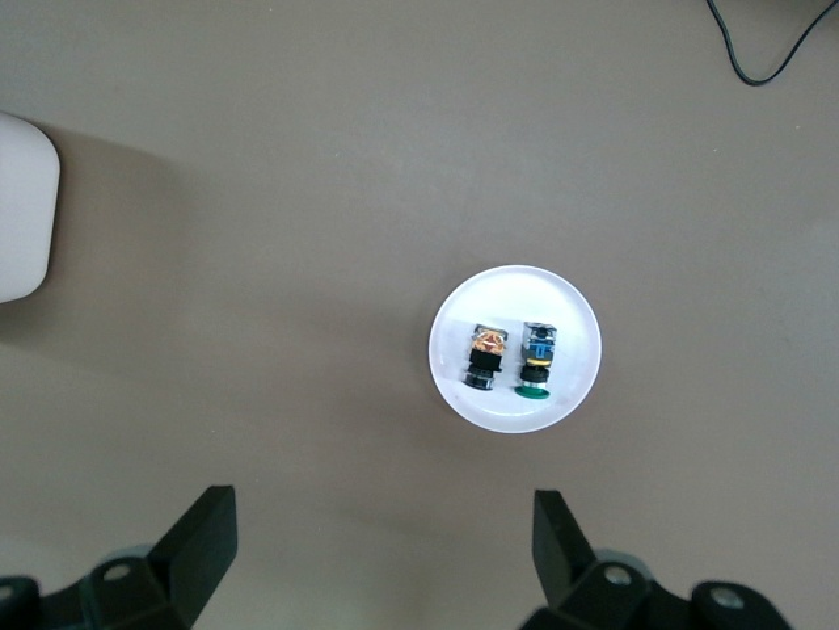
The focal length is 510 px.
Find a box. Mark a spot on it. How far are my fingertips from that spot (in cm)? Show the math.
Where the fingertips would meet: at (389, 502), depth: about 16.4 cm
Box: at (22, 204), depth: about 51.7 cm
Forward = object depth - fingertip depth = 51.7 - 16.4 = 35.3 cm
Right of the fingertips: about -40.0 cm
Down from the fingertips: about -17.6 cm
Total distance = sqrt(forward^2 + right^2 + down^2) = sqrt(35.3^2 + (-40.0)^2 + (-17.6)^2) = 56.2 cm
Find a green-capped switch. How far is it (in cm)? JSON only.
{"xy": [535, 358], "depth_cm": 53.3}
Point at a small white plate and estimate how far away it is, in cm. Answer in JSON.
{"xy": [513, 298], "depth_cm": 55.6}
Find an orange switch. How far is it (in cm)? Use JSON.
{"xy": [485, 356], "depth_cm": 53.9}
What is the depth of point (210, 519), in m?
0.131
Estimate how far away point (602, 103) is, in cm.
52.9
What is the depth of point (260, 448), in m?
0.602
